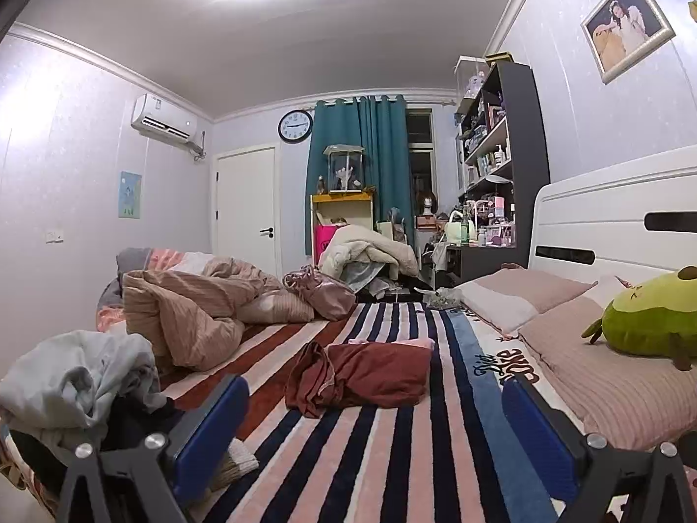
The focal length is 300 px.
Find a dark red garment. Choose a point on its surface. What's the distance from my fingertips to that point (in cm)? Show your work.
Where the fingertips would meet: pixel (374, 368), depth ≈ 13.1 cm
Dark red garment: pixel (365, 375), depth ≈ 61.7 cm
Forward = object depth - fingertip depth = 61.7 - 13.1 = 48.6 cm
Right of the fingertips ≈ -1.9 cm
Down from the fingertips ≈ 14.5 cm
Distance = sqrt(forward^2 + right^2 + down^2) = sqrt(48.6^2 + (-1.9)^2 + 14.5^2) = 50.8 cm
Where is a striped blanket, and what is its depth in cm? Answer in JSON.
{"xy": [402, 473], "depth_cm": 38.1}
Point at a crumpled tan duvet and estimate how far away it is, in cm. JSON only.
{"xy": [196, 311], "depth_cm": 71.1}
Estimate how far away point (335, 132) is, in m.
3.006
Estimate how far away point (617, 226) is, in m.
0.809
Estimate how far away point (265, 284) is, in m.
1.234
